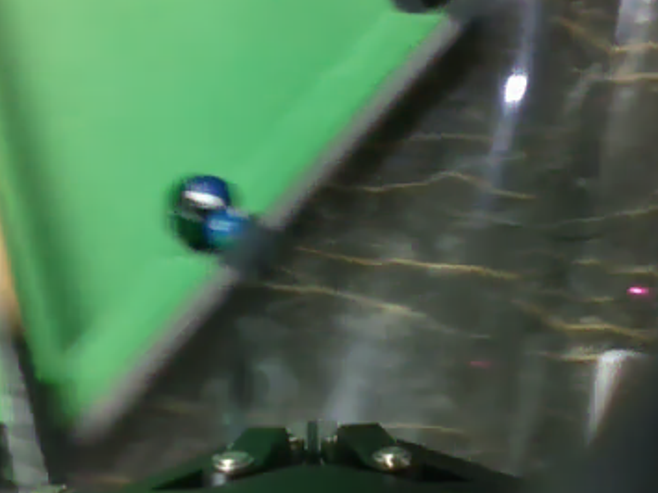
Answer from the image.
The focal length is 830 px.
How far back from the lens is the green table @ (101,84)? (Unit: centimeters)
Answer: Its depth is about 36.8 cm.
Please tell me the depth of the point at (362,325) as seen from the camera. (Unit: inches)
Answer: Its depth is about 16.7 in.
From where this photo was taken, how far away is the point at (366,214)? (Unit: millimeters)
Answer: I'd say 425 mm.
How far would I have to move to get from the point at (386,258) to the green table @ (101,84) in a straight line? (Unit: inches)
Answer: About 6.4 in apart.
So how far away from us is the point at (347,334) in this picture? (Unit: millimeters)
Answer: It's about 424 mm away.
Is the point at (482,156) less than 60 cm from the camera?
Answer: yep
